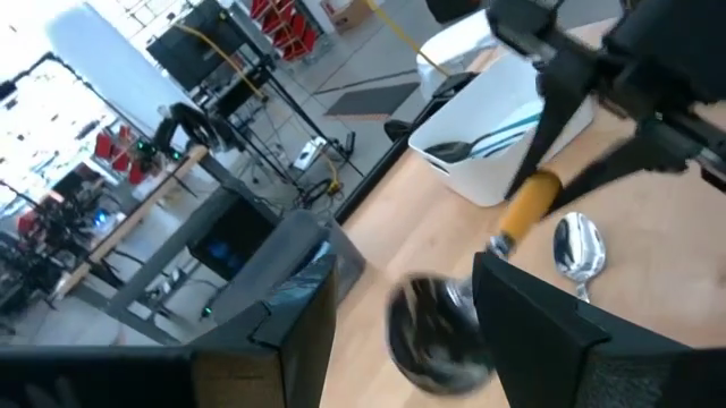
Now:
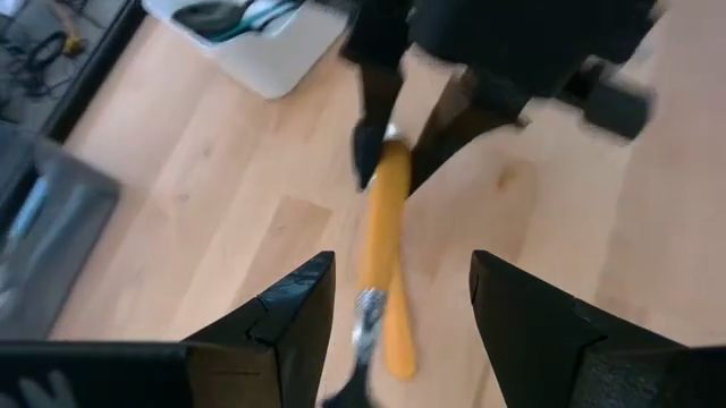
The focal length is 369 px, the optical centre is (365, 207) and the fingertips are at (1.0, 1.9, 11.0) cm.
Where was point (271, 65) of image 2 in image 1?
[488, 180]
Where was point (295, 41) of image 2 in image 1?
[509, 164]
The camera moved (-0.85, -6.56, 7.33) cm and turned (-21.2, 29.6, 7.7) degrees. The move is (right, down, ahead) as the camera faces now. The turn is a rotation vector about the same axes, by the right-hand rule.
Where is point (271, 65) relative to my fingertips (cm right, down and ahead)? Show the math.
Match in image 1: (488, 180)
Lens distortion: small
Corrected for the turn = (488, 180) rotated by (21.2, -29.6, -7.7) degrees = (278, 28)
Parallax in y = 28 - 65 = -37 px
Pixels from centre = 28 - 207 = -179 px
Depth = (focal length * move down - pixels from centre * move ahead) / parallax = (369 * (-6.56) - (-179) * 7.33) / (-37) = (-2420.64 - (-1312.07)) / (-37) = -1108.57 / (-37) = 30.0 cm
Right of the camera = (x - centre x) * depth / focal length = (271 - 365) * 30.0 / 369 = -7.6 cm
Down from the camera = (y - centre y) * depth / focal length = (65 - 207) * 30.0 / 369 = -11.5 cm
Offset = (right, down, depth) - fingertips = (-7.6, -11.5, 30.0) - (1.0, 1.9, 11.0) = (-8.6, -13.4, 19.0) cm
Between the fingers? no
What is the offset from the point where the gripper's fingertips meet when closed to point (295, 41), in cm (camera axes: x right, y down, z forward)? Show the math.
Match in image 1: (509, 164)
Lens distortion: small
Corrected for the turn = (509, 164) rotated by (21.2, -29.6, -7.7) degrees = (297, 9)
Parallax in y = 9 - 41 = -32 px
Pixels from centre = 9 - 207 = -198 px
Depth = (focal length * move down - pixels from centre * move ahead) / parallax = (369 * (-6.56) - (-198) * 7.33) / (-32) = (-2420.64 - (-1451.34)) / (-32) = -969.3 / (-32) = 30.3 cm
Right of the camera = (x - centre x) * depth / focal length = (295 - 365) * 30.3 / 369 = -5.7 cm
Down from the camera = (y - centre y) * depth / focal length = (41 - 207) * 30.3 / 369 = -13.6 cm
Offset = (right, down, depth) - fingertips = (-5.7, -13.6, 30.3) - (1.0, 1.9, 11.0) = (-6.7, -15.5, 19.3) cm
Between the fingers? no
